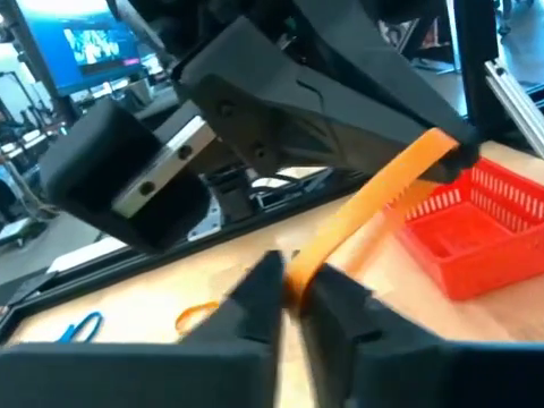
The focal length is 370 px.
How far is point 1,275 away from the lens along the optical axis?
2.93 metres

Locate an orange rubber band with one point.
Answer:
[374,204]

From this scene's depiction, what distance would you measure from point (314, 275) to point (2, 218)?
4491 mm

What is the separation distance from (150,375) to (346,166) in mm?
98

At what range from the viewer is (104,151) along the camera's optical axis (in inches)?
4.71

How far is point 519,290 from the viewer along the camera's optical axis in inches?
11.38

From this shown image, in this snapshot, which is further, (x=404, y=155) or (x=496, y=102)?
(x=496, y=102)

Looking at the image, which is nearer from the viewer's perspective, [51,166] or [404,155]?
[404,155]

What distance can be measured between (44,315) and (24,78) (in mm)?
4591

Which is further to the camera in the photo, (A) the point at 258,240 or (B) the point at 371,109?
(A) the point at 258,240

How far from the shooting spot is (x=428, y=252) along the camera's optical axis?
28.0 cm

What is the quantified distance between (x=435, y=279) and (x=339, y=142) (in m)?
0.24

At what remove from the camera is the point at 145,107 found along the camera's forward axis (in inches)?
44.33

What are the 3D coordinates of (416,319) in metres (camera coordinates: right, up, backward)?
(0.116, -0.093, -0.298)

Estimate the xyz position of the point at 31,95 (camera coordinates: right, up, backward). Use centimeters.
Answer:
(-273.0, 122.7, -402.8)

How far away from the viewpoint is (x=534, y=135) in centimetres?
43.6

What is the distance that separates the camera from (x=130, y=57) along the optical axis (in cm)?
140.4

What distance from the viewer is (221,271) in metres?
0.45
